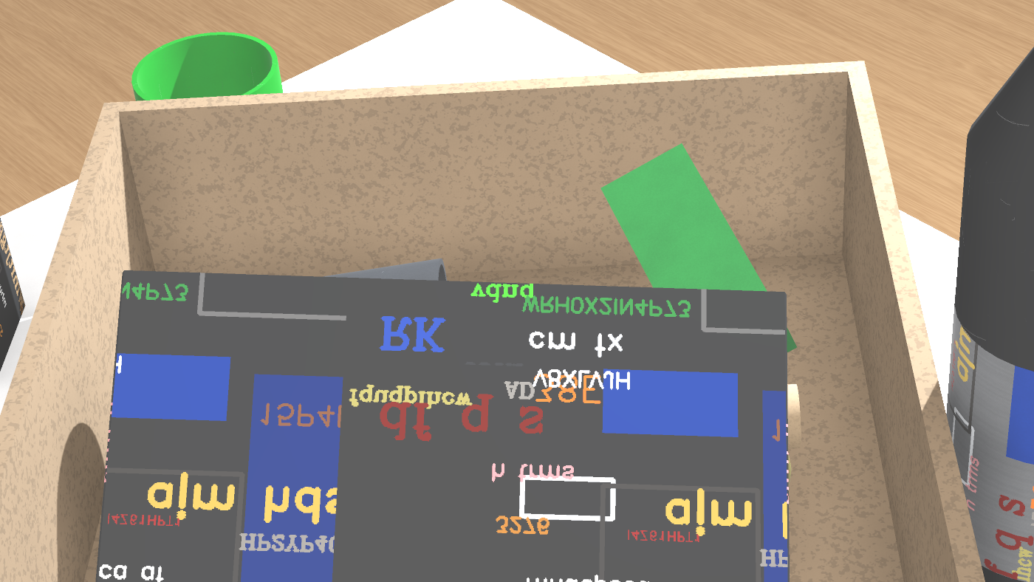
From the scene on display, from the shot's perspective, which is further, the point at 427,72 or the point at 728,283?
the point at 427,72

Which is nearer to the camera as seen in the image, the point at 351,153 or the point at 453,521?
the point at 453,521

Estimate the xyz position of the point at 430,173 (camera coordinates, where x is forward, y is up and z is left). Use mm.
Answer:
(1078, 63, 46)

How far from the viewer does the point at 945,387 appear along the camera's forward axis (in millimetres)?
1017

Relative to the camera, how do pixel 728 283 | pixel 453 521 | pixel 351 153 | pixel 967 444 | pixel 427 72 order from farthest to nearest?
1. pixel 427 72
2. pixel 351 153
3. pixel 728 283
4. pixel 967 444
5. pixel 453 521

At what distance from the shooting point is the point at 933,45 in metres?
2.770

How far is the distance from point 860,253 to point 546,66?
33.7 centimetres

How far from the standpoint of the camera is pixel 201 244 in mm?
1109

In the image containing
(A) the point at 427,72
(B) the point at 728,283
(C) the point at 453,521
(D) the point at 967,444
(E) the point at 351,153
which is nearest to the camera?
(C) the point at 453,521

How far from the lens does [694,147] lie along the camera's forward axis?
1065 millimetres

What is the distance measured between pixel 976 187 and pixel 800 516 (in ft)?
0.774

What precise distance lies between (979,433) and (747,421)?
11.5 cm

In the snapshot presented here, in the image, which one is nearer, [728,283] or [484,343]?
[484,343]

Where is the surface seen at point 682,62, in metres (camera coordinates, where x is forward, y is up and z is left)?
(2.784, 0.317, -0.230)

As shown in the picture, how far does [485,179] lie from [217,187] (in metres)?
0.145

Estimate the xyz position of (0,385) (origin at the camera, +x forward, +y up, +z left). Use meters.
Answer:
(1.074, -0.051, 0.276)

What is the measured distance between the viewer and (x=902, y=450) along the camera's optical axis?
0.893m

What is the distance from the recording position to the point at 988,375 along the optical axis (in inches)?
31.64

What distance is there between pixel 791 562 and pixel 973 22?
201.8cm

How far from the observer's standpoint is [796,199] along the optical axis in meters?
1.085

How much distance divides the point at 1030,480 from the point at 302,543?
0.977ft

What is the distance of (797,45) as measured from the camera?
110.13 inches

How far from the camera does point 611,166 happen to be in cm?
107.4
